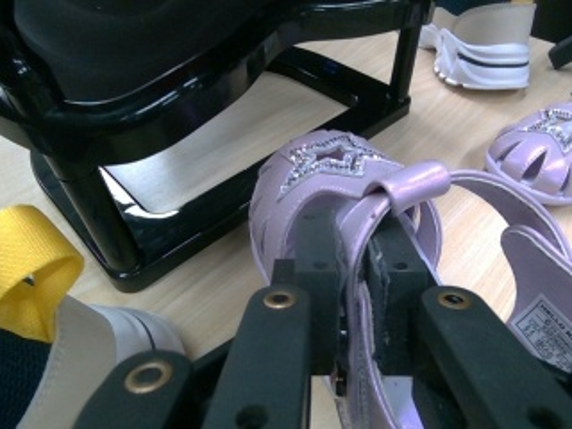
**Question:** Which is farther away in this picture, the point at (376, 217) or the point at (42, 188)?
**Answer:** The point at (42, 188)

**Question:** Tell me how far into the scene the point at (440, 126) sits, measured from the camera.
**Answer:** 31.7 cm

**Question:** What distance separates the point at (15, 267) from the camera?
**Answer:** 10.2 cm

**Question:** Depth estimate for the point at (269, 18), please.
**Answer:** 18.6 cm

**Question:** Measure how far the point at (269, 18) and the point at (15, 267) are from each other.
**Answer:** 14.9 cm

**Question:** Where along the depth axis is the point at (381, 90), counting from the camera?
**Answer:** 33.2 cm

